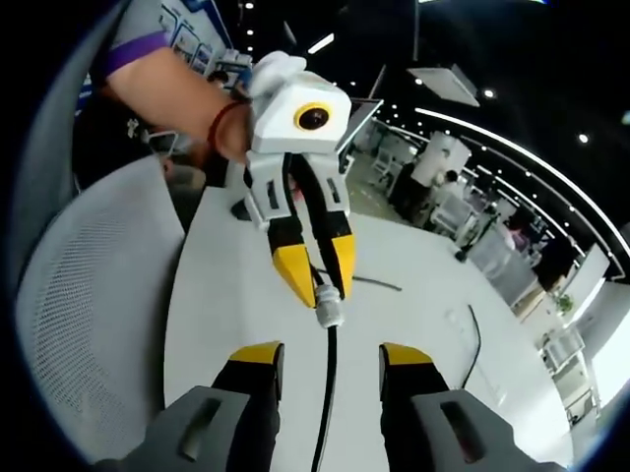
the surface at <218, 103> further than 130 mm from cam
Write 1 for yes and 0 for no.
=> 1
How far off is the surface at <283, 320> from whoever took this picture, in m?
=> 0.283 m
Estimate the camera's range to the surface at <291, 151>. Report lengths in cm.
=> 16.0 cm
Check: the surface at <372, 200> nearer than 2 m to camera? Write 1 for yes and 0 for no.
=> 0
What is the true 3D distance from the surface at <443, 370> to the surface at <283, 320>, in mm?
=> 315 mm
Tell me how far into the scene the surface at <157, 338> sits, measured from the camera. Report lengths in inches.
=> 7.6 in
